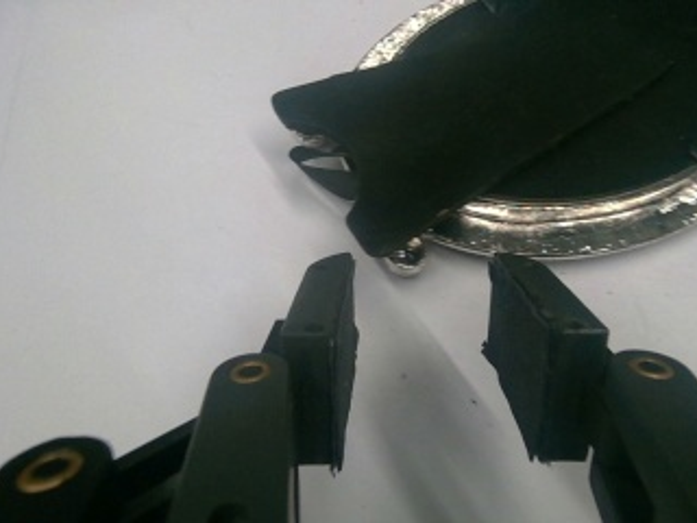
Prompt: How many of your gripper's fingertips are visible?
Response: Two

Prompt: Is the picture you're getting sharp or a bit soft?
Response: A bit soft and grainy

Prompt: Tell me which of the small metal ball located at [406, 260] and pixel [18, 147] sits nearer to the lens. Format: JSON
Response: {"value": "small metal ball located at [406, 260]"}

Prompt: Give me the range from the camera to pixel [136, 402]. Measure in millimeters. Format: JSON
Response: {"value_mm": 120}

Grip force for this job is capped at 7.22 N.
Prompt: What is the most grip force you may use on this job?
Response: I may use at most 7.22 N of grip force.

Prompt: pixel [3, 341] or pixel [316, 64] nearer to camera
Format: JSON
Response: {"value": "pixel [3, 341]"}

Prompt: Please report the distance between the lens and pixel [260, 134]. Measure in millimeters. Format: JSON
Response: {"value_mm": 164}

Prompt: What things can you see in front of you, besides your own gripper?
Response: A dark cloth-like item, a shiny silver-rimmed round object, a white surface

